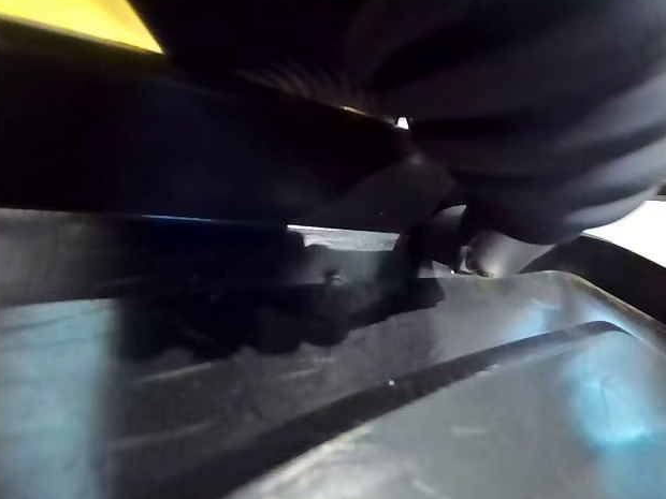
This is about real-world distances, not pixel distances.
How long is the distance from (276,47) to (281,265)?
59 mm

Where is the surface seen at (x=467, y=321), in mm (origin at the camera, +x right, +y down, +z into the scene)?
(44, 24, 109)

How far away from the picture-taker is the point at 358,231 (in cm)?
10.9

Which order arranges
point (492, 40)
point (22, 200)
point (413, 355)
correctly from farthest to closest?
point (413, 355)
point (22, 200)
point (492, 40)

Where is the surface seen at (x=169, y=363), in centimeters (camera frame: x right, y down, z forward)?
(-3.2, 2.2, 6.5)

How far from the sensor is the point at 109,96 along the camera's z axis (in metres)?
0.082

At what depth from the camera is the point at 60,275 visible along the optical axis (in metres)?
0.066

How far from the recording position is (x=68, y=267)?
6.7 cm

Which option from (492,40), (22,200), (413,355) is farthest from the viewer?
(413,355)

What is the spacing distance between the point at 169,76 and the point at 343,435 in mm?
89

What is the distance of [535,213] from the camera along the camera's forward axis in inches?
2.74

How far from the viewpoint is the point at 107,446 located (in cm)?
5.4

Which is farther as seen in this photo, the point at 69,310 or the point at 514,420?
the point at 514,420

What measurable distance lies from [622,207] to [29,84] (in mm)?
126

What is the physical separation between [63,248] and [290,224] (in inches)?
2.00

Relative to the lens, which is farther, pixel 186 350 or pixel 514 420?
pixel 514 420

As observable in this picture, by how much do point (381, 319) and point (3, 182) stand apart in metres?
0.087

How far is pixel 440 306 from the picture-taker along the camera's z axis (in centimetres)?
10.8

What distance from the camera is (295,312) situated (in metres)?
0.084

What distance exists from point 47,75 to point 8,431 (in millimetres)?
72

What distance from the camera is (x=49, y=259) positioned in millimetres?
67

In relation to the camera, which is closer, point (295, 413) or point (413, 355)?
point (295, 413)

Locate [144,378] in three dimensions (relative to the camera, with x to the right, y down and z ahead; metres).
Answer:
(-0.035, 0.024, 0.062)
